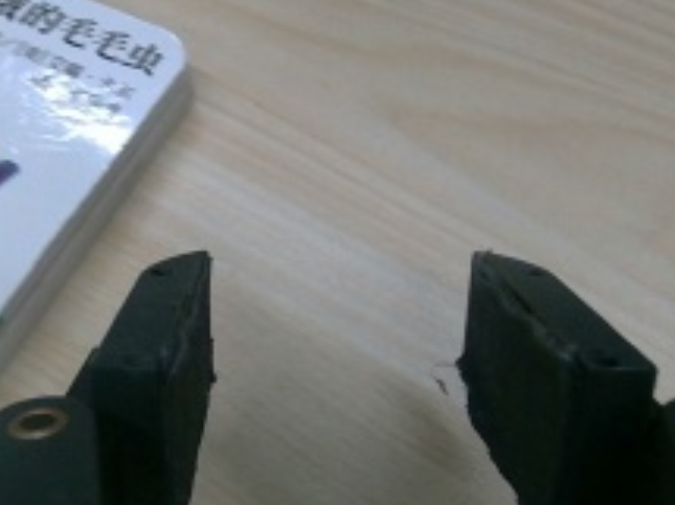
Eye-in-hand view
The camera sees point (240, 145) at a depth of 0.15 metres.
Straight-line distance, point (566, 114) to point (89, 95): 0.10 metres.
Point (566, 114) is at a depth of 0.16 metres.
